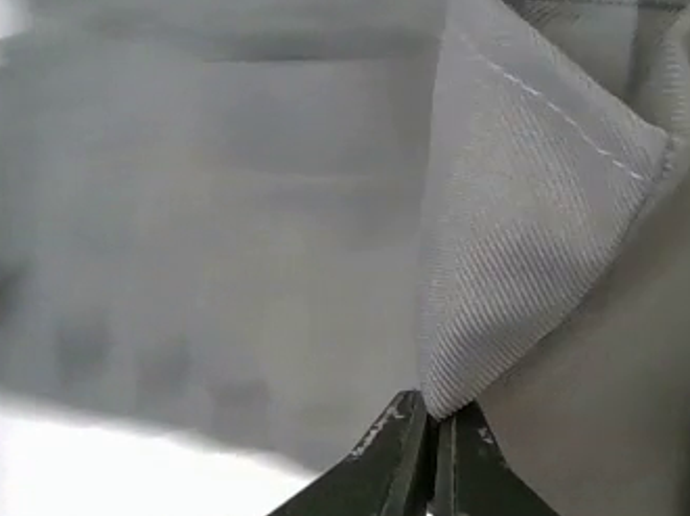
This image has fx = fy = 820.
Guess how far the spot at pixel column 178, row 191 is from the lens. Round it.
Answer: 16 in
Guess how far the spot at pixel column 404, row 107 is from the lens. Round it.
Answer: 13 in
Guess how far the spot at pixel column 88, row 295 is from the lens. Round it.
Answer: 17 in
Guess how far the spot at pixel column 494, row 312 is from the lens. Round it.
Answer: 5 in
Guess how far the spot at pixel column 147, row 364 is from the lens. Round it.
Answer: 17 in
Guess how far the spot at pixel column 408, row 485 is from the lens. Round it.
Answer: 4 in
